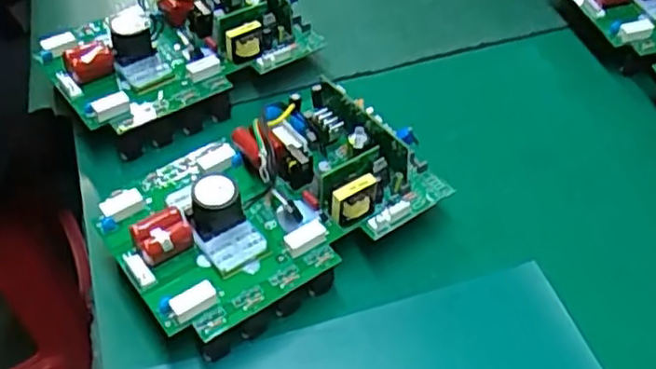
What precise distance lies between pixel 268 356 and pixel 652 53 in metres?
0.346

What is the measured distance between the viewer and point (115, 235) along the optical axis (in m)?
0.386

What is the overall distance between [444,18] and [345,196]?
0.822 feet

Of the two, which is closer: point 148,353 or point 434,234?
point 148,353

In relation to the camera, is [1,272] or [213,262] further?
[1,272]

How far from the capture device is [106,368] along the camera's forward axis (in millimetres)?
362

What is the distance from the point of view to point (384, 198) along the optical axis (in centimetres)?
40.5

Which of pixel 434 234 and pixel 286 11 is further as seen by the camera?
pixel 286 11

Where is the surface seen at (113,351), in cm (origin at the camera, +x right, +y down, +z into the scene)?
(-11.2, 8.7, 36.7)

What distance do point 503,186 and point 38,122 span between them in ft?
1.394

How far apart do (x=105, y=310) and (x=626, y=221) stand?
0.335m

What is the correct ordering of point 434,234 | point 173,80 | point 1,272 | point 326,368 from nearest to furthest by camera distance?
point 326,368, point 434,234, point 173,80, point 1,272

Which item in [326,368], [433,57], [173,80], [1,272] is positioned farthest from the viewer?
[1,272]

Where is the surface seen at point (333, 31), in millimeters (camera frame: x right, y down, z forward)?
(4, -119, 547)

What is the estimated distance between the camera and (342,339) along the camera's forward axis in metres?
0.372

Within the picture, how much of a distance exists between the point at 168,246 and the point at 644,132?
1.114ft

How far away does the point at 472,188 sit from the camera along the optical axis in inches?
18.86

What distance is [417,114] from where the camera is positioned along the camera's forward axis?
50.9 cm

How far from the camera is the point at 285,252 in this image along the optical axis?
0.373 metres

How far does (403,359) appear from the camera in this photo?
1.190ft

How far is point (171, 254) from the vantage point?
0.367 m

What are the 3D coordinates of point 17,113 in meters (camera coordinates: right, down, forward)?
(-0.278, -0.064, 0.630)

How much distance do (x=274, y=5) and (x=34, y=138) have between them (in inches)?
12.23
